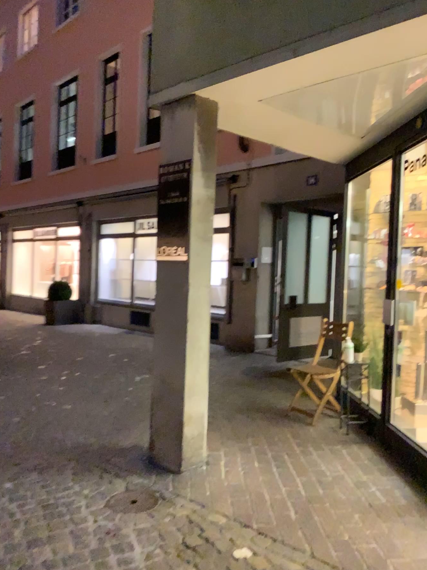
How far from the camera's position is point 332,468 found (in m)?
3.45

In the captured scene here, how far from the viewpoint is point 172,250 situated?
10.5 ft

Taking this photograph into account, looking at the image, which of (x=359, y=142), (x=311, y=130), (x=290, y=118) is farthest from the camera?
(x=359, y=142)

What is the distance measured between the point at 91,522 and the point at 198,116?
2437 mm

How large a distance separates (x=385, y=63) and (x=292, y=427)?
2943 mm

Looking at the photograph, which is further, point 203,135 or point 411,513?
point 203,135

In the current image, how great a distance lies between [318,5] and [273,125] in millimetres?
1254

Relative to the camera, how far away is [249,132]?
3.87 meters

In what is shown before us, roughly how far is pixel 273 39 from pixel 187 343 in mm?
1826

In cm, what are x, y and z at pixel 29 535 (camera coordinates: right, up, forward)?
(-91, -123, 252)

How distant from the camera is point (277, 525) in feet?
8.69

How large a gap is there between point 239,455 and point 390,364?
4.31 ft

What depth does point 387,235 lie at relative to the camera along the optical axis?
151 inches

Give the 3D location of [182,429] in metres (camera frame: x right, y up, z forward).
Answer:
(-0.20, -0.93, 3.28)

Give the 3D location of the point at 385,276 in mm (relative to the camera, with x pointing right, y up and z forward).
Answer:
(1308, 66, 3882)

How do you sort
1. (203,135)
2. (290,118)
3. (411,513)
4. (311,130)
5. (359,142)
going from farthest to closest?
(359,142), (311,130), (290,118), (203,135), (411,513)

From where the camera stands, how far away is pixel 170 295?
10.6 feet

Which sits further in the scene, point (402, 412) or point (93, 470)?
point (402, 412)

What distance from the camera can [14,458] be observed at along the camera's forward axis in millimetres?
3572

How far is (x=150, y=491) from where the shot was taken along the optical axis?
302cm

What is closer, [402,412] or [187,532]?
[187,532]

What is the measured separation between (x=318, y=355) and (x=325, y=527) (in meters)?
2.34

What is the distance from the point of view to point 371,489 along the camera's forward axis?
3115 millimetres
